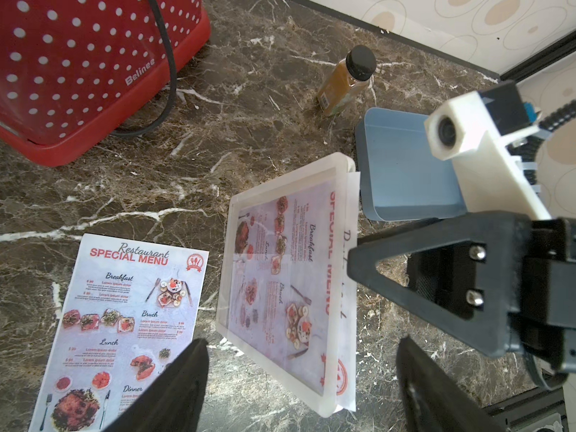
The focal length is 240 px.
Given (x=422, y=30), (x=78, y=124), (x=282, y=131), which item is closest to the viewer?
(x=78, y=124)

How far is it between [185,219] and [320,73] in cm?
32.8

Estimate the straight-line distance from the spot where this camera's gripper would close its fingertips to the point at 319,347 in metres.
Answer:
0.075

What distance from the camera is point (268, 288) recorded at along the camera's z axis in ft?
0.745

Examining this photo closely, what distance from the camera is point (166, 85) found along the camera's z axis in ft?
1.135

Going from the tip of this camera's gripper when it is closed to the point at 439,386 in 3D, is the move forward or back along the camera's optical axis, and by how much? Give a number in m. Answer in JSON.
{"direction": "back", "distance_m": 0.028}

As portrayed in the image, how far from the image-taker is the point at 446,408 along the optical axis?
0.202 feet

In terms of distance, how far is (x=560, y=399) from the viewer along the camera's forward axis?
1.696ft

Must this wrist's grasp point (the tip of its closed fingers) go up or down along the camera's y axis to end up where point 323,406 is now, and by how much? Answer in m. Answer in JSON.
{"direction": "down", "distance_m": 0.061}

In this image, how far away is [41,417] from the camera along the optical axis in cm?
26.6

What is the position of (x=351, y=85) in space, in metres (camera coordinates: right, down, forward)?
(0.094, -0.177, 0.346)

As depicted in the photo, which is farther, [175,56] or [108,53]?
[175,56]

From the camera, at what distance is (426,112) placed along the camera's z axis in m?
0.505

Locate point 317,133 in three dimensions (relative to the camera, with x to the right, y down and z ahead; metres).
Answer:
(0.052, -0.133, 0.413)

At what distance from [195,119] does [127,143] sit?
0.090 m

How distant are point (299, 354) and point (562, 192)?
2.485 ft

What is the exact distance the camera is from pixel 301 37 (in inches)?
16.87

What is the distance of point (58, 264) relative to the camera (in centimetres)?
28.6

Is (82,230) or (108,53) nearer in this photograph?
(108,53)

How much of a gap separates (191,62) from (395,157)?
37.5 cm

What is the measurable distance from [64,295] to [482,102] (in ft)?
1.371

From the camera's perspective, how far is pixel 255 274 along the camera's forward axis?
25.2 cm

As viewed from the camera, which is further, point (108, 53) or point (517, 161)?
point (108, 53)

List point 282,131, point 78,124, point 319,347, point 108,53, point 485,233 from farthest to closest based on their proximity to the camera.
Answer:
point 282,131, point 78,124, point 108,53, point 319,347, point 485,233

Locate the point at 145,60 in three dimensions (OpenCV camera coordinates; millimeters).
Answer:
(-161, -165, 284)

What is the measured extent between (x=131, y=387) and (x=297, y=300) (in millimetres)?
248

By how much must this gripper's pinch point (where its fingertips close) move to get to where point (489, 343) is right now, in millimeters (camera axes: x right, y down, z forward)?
(90, 7, 14)
